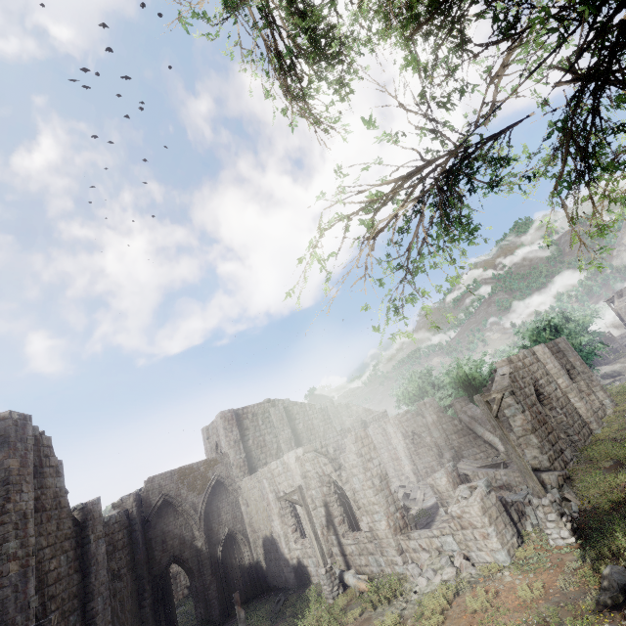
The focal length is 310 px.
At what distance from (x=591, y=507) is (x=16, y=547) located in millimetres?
20943

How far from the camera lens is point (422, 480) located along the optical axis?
93.6 feet

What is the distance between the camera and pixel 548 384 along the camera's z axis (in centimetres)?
1934

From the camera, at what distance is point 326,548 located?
16.8 meters

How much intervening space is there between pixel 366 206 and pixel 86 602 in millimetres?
21695

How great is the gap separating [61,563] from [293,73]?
2050 centimetres

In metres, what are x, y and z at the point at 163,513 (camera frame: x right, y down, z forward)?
(-10.38, 13.92, 21.78)

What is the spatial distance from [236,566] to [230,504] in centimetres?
399

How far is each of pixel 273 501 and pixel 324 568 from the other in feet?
24.6

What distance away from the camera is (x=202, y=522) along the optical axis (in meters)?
22.6

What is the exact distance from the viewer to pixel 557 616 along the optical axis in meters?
6.99

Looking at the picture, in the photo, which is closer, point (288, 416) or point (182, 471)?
point (182, 471)

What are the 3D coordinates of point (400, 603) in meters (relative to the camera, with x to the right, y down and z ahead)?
(2.97, 9.86, 10.61)

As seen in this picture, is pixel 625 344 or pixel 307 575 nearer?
pixel 307 575

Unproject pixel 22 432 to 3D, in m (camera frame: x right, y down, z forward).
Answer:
(-12.65, 5.23, 13.66)

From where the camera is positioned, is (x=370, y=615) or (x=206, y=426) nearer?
(x=370, y=615)

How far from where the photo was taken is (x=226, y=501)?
24.6m

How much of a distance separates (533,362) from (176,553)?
87.5 feet

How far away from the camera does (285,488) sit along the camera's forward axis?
2038 cm

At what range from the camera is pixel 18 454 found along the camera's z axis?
13.1 m

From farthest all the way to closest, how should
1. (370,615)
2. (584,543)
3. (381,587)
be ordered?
1. (381,587)
2. (370,615)
3. (584,543)

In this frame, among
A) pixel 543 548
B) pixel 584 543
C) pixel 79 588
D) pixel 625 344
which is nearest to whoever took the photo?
pixel 584 543

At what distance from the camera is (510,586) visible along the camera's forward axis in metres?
8.88
